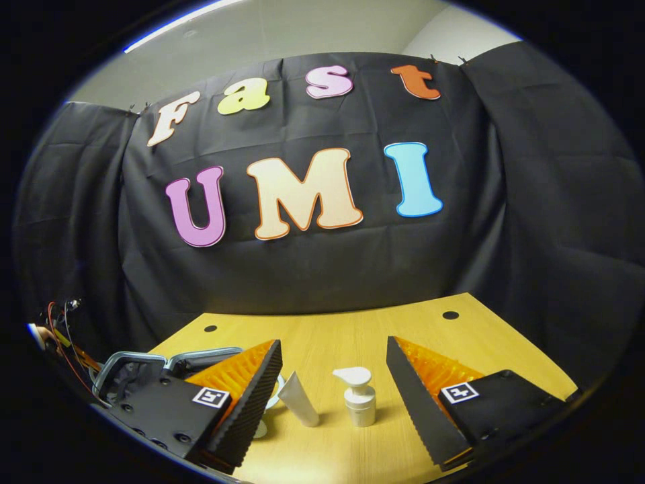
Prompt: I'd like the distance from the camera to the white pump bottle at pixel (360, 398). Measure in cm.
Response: Relative to the camera, the white pump bottle at pixel (360, 398) sits at a depth of 22.4 centimetres.

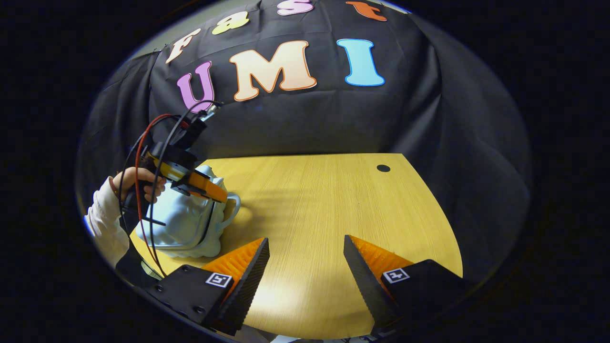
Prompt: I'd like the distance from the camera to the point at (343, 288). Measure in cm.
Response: Relative to the camera, the point at (343, 288) sits at a depth of 22.2 centimetres.

